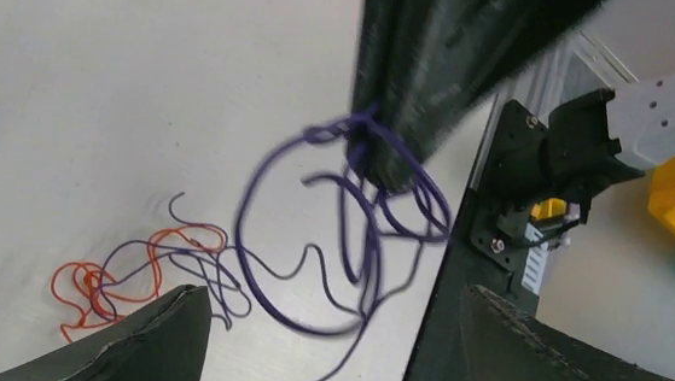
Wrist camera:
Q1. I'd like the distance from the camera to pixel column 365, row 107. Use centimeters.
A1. Roughly 12.2cm from the viewpoint.

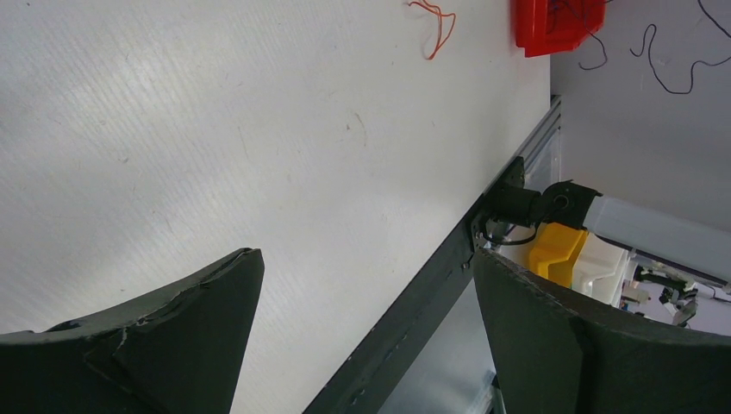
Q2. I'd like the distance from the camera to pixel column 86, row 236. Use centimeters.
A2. Roughly 21.6cm from the viewpoint.

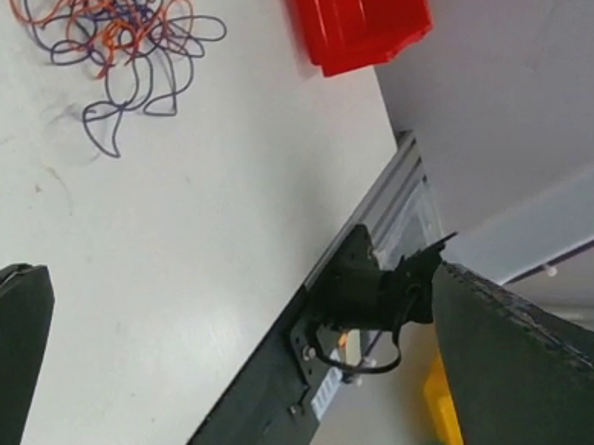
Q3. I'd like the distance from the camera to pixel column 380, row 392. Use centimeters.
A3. Roughly 80.7cm from the viewpoint.

